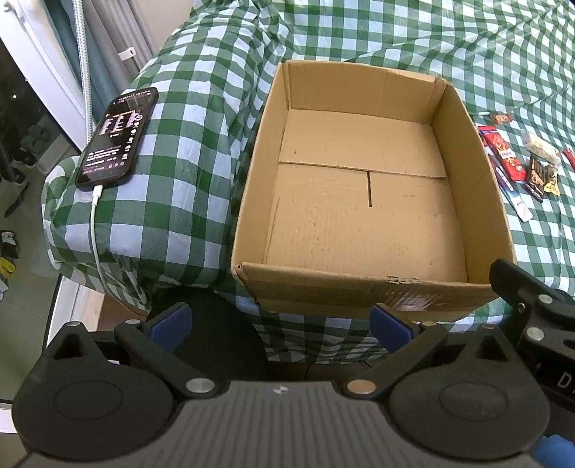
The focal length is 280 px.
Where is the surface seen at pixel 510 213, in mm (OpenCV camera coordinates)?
(387, -38, 359)

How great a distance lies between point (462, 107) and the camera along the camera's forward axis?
0.31 meters

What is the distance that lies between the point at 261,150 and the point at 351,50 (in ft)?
1.48

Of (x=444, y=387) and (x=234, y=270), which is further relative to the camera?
(x=234, y=270)

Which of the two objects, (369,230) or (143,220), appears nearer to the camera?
(143,220)

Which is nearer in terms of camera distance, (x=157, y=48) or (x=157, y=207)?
(x=157, y=207)

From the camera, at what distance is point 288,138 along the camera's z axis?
1.373 feet

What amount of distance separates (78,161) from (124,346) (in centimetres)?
30.6

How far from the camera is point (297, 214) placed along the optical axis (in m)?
0.36

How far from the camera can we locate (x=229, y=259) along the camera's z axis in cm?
35.4

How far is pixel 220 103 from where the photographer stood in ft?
1.12

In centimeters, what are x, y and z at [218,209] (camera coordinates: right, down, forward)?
(-8.7, -3.0, 33.8)

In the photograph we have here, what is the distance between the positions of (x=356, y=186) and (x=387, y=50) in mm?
363

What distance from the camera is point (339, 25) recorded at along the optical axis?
511mm

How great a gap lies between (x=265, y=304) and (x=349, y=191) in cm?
18.9

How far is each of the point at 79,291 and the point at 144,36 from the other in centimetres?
99.0

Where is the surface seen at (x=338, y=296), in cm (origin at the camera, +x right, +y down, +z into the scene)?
(4.8, 5.8, 25.1)

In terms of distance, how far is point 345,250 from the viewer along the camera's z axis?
1.083ft

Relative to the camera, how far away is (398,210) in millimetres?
352

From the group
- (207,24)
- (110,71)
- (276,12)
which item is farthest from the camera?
(110,71)

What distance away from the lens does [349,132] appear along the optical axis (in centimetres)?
42.3

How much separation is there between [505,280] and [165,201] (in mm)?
289

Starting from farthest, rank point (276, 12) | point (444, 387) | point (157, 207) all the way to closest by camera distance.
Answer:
point (276, 12) > point (157, 207) > point (444, 387)
